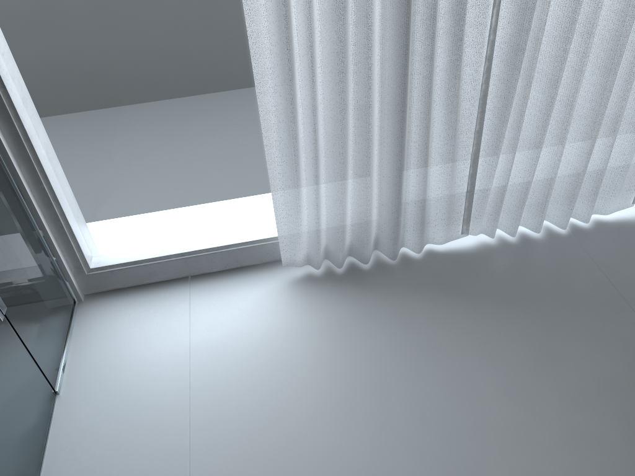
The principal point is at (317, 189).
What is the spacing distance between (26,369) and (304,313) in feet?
2.47

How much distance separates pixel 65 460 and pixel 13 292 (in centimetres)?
44

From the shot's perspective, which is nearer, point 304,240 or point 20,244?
point 20,244

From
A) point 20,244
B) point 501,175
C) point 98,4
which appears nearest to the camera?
point 98,4

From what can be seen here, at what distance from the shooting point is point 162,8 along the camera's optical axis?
4.36 feet

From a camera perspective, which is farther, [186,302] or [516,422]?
[186,302]

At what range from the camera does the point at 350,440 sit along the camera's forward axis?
1.35 meters

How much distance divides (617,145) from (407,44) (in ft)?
2.82

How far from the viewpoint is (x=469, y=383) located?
1453 millimetres

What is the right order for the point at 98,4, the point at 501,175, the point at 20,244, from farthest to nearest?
1. the point at 501,175
2. the point at 20,244
3. the point at 98,4

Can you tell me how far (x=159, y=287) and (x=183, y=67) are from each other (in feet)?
2.47

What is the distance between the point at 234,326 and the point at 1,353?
0.62m

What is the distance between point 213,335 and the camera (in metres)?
1.63

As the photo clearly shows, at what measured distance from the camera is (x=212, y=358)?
157cm

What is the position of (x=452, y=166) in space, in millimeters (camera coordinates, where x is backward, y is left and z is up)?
(-1605, -395, 67)

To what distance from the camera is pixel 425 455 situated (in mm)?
1313

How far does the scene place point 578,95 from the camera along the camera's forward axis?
1.54 metres

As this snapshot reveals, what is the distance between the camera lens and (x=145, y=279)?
1.79 meters

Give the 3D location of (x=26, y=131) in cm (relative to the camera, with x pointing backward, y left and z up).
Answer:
(-141, 75, 15)

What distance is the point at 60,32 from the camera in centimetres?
132

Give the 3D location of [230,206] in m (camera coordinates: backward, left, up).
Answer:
(-1.74, 0.27, -0.05)

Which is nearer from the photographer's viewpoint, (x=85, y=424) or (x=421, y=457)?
(x=421, y=457)

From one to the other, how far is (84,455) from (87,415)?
111 millimetres
